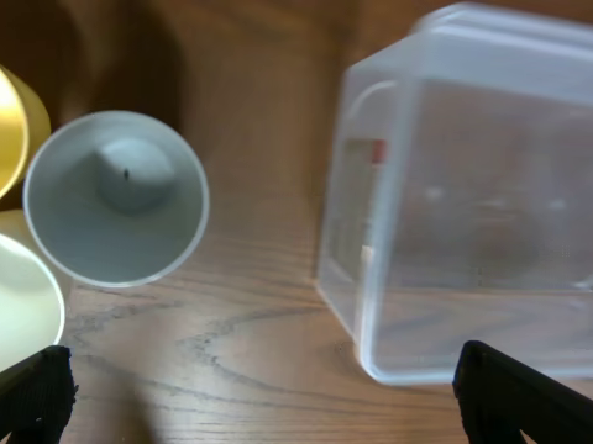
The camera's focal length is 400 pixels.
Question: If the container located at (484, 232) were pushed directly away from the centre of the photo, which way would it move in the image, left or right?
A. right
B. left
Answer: A.

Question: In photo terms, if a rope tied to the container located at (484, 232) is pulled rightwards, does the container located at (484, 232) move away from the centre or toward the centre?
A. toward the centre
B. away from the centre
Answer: B.

